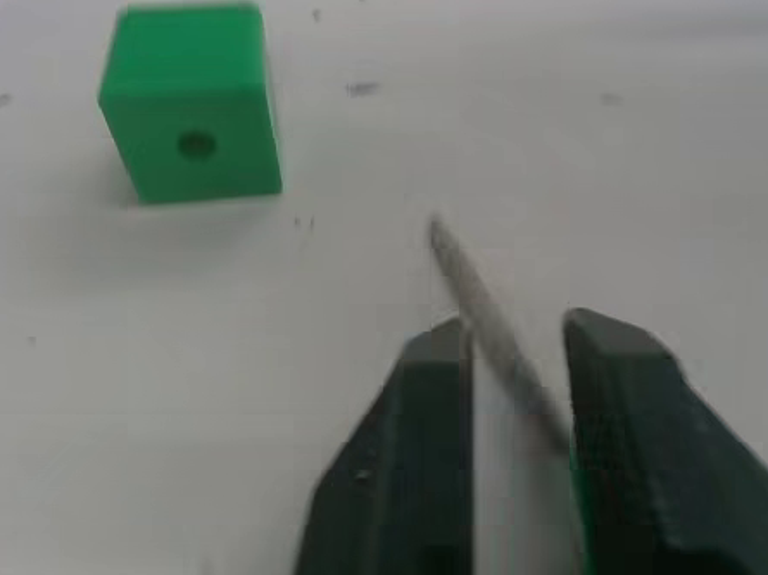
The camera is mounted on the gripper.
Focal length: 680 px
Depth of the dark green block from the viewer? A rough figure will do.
In camera coordinates, the dark green block has a depth of 123 millimeters.
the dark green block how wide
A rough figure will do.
The breadth of the dark green block is about 29 millimeters.
